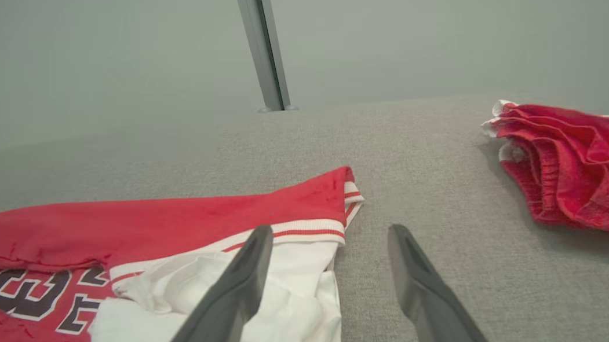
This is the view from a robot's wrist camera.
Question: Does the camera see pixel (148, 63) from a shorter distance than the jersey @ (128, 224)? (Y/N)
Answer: N.

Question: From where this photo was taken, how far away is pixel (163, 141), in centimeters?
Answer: 38.9 cm.

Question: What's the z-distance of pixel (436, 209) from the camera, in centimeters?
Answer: 21.4 cm.

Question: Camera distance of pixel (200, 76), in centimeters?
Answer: 75.7 cm.

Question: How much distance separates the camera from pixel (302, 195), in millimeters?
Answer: 210 mm.

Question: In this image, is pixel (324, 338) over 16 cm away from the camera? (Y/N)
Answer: N.

